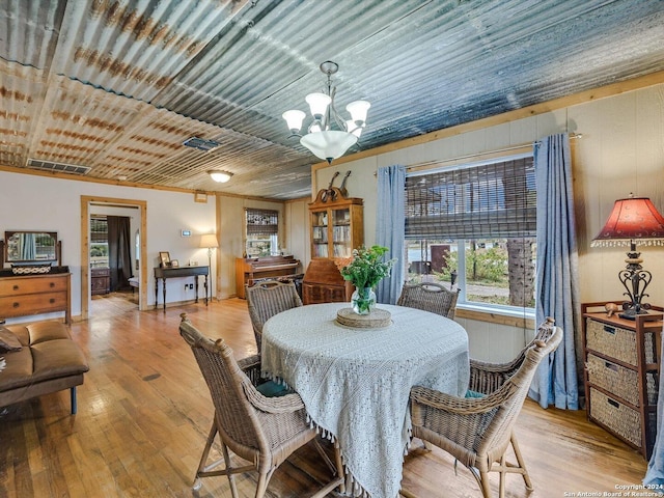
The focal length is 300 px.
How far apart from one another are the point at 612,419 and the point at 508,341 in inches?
36.1

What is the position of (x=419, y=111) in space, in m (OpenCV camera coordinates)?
(0.85, -1.34, 2.95)

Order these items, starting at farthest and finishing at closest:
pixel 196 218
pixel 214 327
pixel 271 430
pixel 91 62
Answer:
pixel 196 218
pixel 214 327
pixel 91 62
pixel 271 430

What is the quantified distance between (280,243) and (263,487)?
24.8 ft

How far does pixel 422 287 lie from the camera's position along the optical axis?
2717 mm

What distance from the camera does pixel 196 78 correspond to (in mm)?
2348

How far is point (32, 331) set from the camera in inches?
117

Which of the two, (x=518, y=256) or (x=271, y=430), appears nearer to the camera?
(x=271, y=430)

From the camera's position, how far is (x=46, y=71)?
2236 mm

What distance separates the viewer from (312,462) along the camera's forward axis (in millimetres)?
1891

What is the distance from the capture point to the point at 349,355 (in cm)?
147

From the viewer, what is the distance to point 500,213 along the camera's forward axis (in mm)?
2945

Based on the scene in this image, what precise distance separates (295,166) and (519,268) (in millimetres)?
3514

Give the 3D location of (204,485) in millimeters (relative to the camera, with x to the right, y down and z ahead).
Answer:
(-711, 1320, 1699)

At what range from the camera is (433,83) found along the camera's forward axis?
2439 mm

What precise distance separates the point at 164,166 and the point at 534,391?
221 inches

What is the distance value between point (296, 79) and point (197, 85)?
0.82 m

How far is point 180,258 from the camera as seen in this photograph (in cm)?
668

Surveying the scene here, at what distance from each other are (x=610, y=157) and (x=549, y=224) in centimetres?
68

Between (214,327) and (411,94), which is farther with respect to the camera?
(214,327)

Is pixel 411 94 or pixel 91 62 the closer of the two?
pixel 91 62

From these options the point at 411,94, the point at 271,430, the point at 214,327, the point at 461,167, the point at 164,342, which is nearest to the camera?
the point at 271,430

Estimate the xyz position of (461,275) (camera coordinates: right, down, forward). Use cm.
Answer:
(144, 29, 338)
